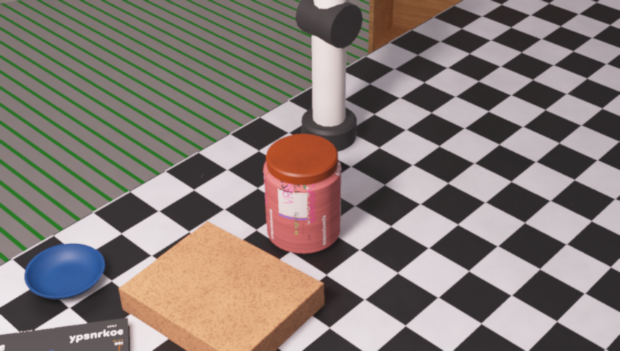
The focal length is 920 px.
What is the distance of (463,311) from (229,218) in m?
0.309

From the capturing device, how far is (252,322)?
941 mm

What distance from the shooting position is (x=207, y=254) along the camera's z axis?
1.022 meters

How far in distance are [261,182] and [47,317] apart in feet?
1.061

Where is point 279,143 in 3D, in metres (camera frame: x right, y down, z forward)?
(-0.035, -0.036, 1.047)

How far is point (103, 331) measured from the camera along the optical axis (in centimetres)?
96.1

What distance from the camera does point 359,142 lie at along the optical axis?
4.096 feet

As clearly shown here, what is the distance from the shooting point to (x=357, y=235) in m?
1.096

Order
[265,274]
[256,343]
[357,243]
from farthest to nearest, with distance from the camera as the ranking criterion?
[357,243] > [265,274] > [256,343]

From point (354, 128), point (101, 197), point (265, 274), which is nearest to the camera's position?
point (265, 274)

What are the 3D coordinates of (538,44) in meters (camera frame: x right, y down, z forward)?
(0.362, -0.207, 1.452)

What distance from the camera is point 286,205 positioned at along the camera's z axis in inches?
40.36

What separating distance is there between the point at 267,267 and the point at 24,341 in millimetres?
265

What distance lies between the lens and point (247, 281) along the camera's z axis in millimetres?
988

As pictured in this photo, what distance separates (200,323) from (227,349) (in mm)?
46

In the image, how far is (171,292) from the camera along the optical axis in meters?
0.975

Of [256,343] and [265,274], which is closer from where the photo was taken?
[256,343]

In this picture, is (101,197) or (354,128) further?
(101,197)

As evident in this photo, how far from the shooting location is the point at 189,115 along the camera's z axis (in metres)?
2.665

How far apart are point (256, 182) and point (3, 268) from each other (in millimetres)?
326

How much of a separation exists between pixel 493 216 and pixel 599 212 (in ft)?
0.432

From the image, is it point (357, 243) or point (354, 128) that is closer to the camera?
point (357, 243)

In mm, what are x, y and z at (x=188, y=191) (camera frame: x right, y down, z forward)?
(-154, 21, 1167)
